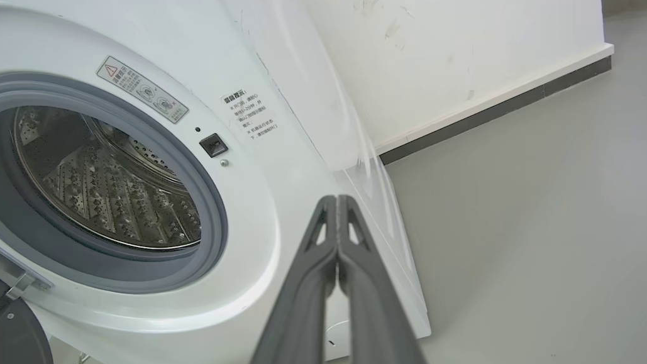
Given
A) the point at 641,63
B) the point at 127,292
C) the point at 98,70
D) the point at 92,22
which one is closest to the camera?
the point at 92,22

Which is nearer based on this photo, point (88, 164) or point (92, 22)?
point (92, 22)

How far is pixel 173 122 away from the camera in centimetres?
32.6

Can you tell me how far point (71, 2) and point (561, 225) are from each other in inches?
30.49

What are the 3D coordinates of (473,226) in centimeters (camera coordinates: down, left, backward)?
(9.9, -33.6, -68.4)

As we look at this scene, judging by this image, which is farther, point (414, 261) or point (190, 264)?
point (414, 261)

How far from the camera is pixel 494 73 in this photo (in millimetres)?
847

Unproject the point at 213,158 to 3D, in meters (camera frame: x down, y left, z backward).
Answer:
(-0.026, 0.122, -0.349)

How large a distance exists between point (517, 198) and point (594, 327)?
0.307 meters

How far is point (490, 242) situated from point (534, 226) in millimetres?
88

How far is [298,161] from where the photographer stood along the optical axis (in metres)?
0.325

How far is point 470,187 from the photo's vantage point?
777 millimetres

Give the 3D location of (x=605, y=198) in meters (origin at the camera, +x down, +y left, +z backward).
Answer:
(0.031, -0.548, -0.571)

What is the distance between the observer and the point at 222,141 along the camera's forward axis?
1.102ft

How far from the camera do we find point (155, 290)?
491 mm

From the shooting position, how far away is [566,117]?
0.778 metres

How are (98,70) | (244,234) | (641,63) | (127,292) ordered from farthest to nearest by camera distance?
(641,63) > (127,292) > (244,234) > (98,70)

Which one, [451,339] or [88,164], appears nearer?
[451,339]

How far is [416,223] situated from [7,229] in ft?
2.507

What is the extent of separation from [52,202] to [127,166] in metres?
0.277

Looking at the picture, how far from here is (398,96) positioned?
90.7 centimetres

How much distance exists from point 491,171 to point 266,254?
626 millimetres

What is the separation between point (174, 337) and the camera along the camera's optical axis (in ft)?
1.755
